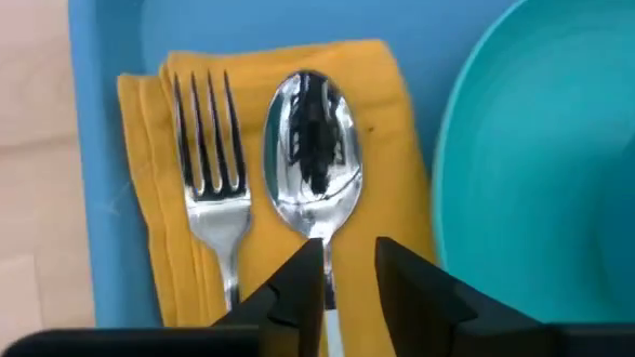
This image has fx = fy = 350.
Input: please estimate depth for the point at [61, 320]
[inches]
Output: about 5.2 in
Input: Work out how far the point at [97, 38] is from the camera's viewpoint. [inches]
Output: about 5.5 in
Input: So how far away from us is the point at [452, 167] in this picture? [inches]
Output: about 6.0 in
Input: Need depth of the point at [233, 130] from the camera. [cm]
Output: about 14.0 cm
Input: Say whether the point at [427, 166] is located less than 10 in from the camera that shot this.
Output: yes
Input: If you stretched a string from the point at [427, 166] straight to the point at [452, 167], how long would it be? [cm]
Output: about 1.6 cm
